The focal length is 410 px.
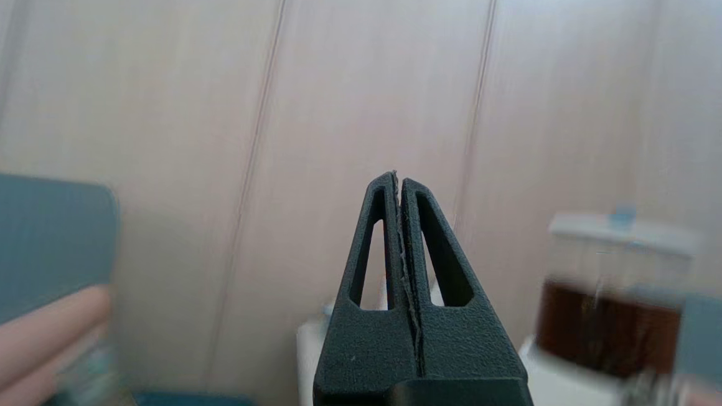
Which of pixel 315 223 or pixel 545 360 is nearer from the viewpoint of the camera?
pixel 545 360

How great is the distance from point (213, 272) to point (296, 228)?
1.351 feet

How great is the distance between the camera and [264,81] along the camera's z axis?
1.799m

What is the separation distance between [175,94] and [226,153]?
1.055 feet

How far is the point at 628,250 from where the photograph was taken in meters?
0.542

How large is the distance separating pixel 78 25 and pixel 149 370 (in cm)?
146.7

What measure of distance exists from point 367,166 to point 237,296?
0.839 m

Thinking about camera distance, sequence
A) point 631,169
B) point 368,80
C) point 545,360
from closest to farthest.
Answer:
point 545,360 < point 631,169 < point 368,80

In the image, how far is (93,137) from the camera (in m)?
1.659

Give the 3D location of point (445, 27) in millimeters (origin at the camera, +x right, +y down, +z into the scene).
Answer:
(404, -844, 1942)

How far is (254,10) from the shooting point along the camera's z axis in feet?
5.826

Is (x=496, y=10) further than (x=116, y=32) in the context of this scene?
Yes

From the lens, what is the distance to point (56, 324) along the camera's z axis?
952 millimetres

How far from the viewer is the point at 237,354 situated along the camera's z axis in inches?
71.65

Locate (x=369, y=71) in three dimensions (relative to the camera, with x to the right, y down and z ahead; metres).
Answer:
(0.039, -0.611, 1.889)

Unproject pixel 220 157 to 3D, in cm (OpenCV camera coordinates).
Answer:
(-61.7, -19.9, 177.7)

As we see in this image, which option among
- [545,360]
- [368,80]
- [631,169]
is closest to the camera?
[545,360]

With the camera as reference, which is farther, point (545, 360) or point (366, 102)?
point (366, 102)

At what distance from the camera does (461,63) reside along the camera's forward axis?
6.417 ft

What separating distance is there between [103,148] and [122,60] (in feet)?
1.236

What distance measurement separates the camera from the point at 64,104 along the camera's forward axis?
162.8cm

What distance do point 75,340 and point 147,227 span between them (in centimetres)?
81.7

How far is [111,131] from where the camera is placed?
1.672 meters
